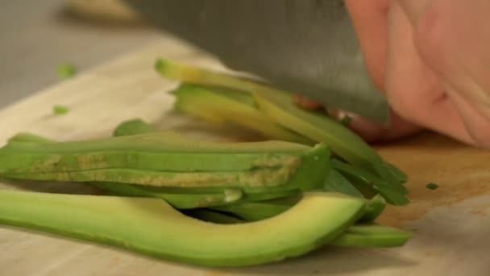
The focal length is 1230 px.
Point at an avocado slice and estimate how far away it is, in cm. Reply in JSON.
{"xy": [290, 121], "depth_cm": 39.0}
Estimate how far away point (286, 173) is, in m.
0.319
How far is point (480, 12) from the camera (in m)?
0.289
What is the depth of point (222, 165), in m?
0.328
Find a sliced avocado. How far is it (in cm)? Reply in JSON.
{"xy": [176, 192], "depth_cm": 33.7}
